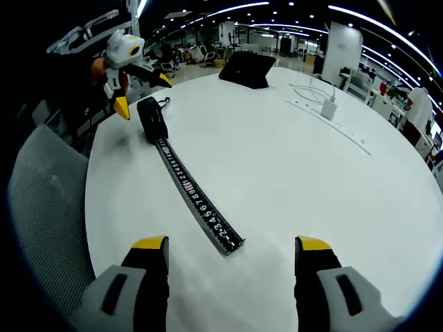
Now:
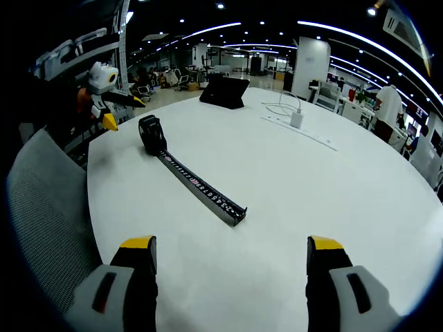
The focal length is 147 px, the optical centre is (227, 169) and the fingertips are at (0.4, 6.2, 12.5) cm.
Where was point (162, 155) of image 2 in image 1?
[160, 144]
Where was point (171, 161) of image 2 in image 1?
[168, 154]
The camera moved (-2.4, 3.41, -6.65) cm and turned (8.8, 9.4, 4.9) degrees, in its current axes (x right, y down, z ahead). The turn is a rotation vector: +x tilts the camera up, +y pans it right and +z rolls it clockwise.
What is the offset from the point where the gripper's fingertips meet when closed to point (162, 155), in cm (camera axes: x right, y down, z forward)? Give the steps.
In image 1: (160, 144)
Lens distortion: small
Without the rotation = (160, 144) rotated by (-8.8, -9.4, -4.9) degrees = (128, 173)
Parallax in x = 128 - 162 = -34 px
Pixels from centre = 128 - 227 = -99 px
Depth = (focal length * move right - pixels from centre * move ahead) / parallax = (147 * (-2.4) - (-99) * (-6.65)) / (-34) = (-352.8 - 658.35) / (-34) = -1011.15 / (-34) = 29.7 cm
Right of the camera: about -14.1 cm
Down from the camera: about -3.1 cm
Offset = (right, down, depth) - fingertips = (-14.1, -3.1, 29.7) - (0.4, 6.2, 12.5) = (-14.5, -9.3, 17.2) cm
If I closed now, would that point be between the fingertips? no
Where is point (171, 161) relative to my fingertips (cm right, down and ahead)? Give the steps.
In image 1: (168, 154)
Lens distortion: small
Without the rotation = (168, 154) rotated by (-8.8, -9.4, -4.9) degrees = (138, 183)
Parallax in x = 138 - 171 = -33 px
Pixels from centre = 138 - 227 = -89 px
Depth = (focal length * move right - pixels from centre * move ahead) / parallax = (147 * (-2.4) - (-89) * (-6.65)) / (-33) = (-352.8 - 591.85) / (-33) = -944.65 / (-33) = 28.6 cm
Right of the camera: about -11.5 cm
Down from the camera: about -1.7 cm
Offset = (right, down, depth) - fingertips = (-11.5, -1.7, 28.6) - (0.4, 6.2, 12.5) = (-11.9, -7.9, 16.1) cm
If I closed now, would that point be between the fingertips? no
